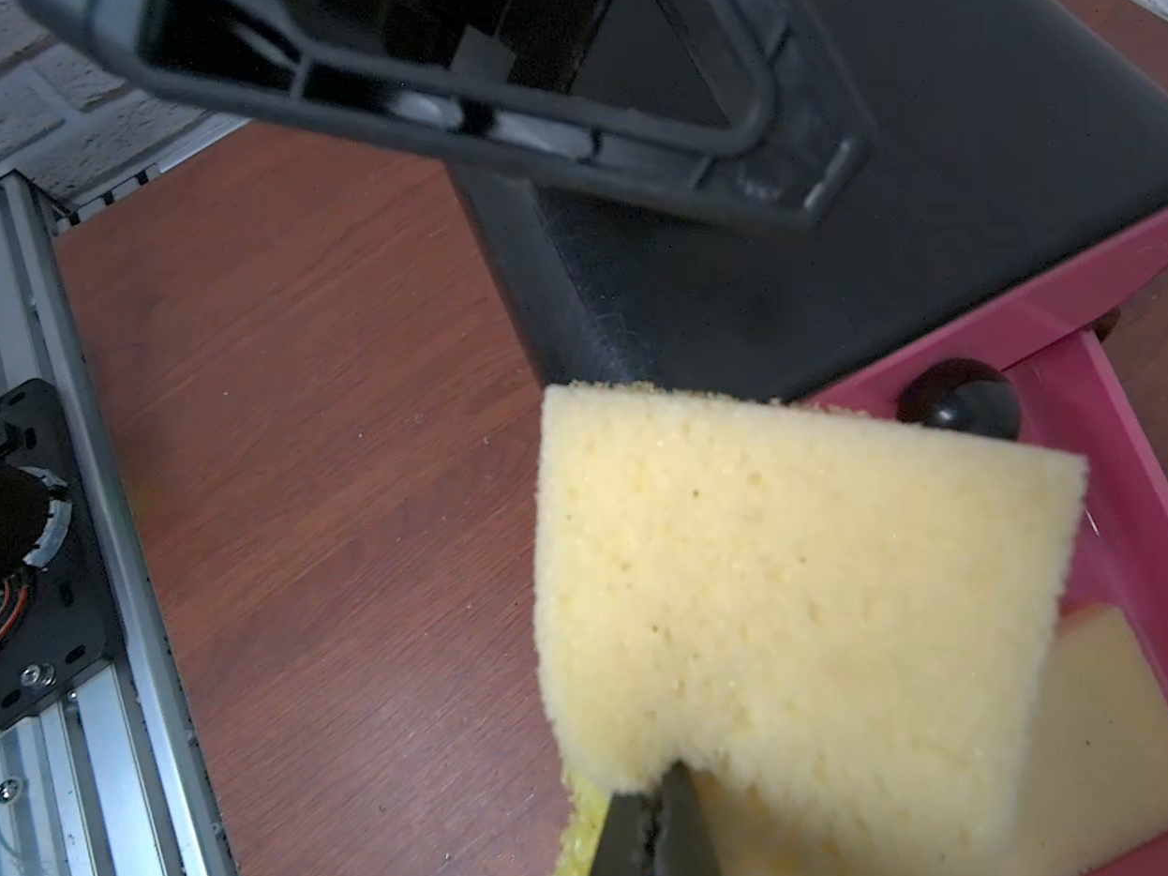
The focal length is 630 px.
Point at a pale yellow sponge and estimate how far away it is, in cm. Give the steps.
Pixel: (802, 574)
Endpoints: (540, 680), (1025, 743)
Apparent size = √((1025 - 540)² + (743 - 680)²) = 489 px
Real size ≈ 6.4 cm
Distance from the camera = focal length · real size / apparent size = 630 · 6.4 / 489 = 8.2 cm
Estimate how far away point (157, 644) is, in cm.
33.5
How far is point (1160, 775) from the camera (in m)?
0.218
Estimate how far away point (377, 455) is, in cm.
35.8
